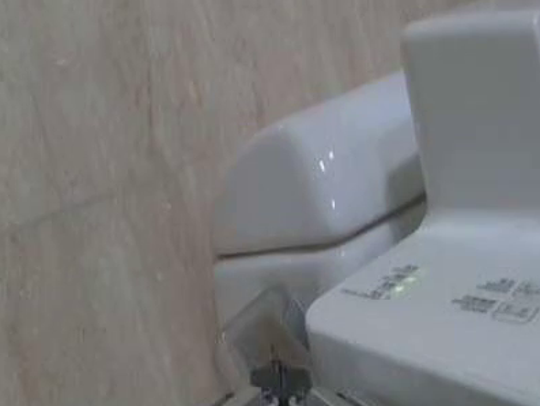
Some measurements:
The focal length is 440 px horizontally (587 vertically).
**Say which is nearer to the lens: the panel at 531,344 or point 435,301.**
The panel at 531,344.

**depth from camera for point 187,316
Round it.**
Approximately 12 inches.

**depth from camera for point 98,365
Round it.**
Approximately 11 inches.

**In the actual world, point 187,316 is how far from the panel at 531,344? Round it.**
Approximately 9 inches.

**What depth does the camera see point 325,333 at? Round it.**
Approximately 7 inches.

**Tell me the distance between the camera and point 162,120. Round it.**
Approximately 13 inches.

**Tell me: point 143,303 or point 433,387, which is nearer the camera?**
Point 433,387.

